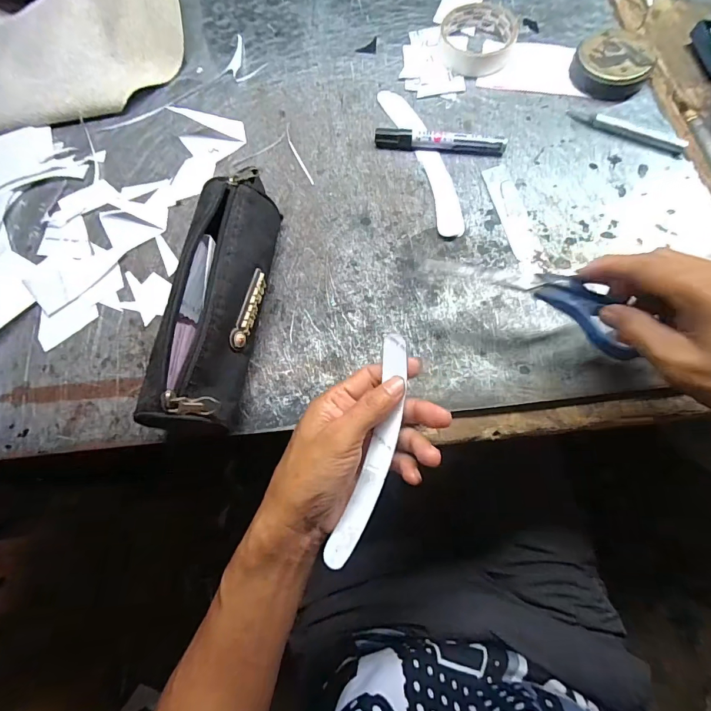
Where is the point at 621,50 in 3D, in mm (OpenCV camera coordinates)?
(274, -314, 415)

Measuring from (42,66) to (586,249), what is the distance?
25.23 inches

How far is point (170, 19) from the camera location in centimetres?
46.3

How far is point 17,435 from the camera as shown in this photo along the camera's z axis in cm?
35.0

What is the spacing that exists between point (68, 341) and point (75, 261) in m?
0.087

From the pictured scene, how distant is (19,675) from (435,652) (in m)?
1.411

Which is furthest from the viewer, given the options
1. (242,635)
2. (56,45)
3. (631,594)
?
(631,594)

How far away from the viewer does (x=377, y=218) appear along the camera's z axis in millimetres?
400

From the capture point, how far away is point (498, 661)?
0.369 metres

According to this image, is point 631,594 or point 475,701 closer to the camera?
point 475,701

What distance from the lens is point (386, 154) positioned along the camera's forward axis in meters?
0.425

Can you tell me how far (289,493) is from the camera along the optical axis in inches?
9.94

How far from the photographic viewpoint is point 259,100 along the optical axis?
0.459m

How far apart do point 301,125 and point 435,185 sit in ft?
0.544

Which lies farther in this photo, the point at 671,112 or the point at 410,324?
the point at 671,112

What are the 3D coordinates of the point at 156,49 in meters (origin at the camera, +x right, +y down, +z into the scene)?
(-0.233, -0.360, 0.474)

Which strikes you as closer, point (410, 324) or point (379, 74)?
point (410, 324)

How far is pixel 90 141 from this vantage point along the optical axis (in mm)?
451

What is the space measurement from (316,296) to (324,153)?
0.549 feet

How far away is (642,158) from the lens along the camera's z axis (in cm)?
39.6

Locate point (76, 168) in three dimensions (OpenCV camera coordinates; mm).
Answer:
(-308, -206, 444)

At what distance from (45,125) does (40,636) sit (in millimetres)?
1438

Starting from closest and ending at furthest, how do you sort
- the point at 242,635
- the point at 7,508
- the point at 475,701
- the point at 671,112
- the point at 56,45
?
the point at 242,635, the point at 475,701, the point at 671,112, the point at 56,45, the point at 7,508
